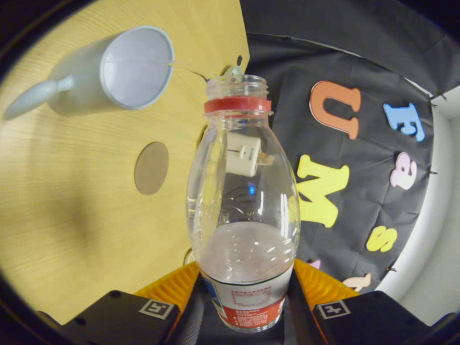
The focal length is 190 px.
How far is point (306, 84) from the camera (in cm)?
80.0
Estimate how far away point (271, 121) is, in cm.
82.4
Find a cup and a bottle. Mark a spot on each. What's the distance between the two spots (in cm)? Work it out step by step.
Cup: pixel (112, 75), depth ≈ 10.5 cm
Bottle: pixel (242, 189), depth ≈ 8.5 cm
Offset across the image ≈ 16.8 cm
Depth offset = 10.5 − 8.5 = 2.0 cm
Total distance = √(offset across the image² + depth offset²) = √(16.8² + 2.0²) = 16.9 cm
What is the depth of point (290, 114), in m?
0.822
